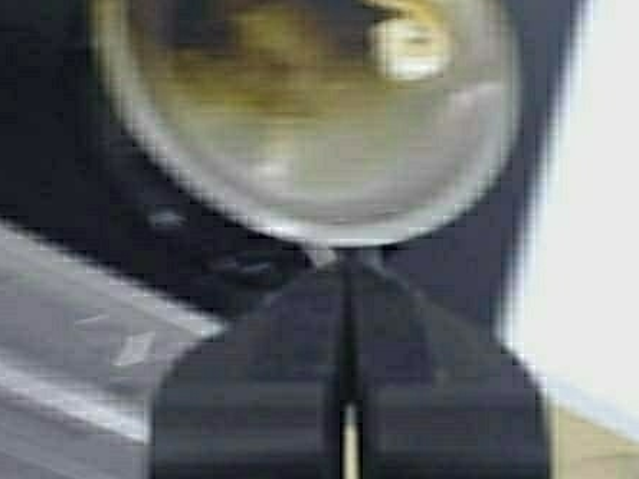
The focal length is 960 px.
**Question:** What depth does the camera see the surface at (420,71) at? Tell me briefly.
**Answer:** The surface at (420,71) sits 0.470 meters from the camera.

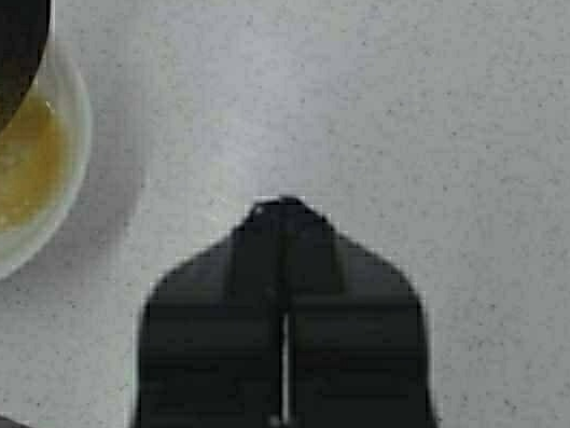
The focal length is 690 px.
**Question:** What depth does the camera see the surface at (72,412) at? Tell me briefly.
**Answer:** The surface at (72,412) sits 0.365 meters from the camera.

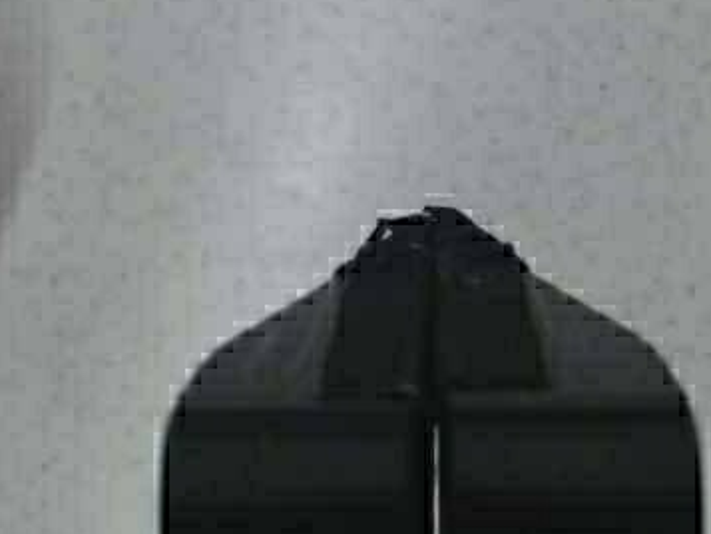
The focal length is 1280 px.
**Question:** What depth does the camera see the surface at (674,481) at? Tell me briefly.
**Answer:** The surface at (674,481) sits 0.081 meters from the camera.

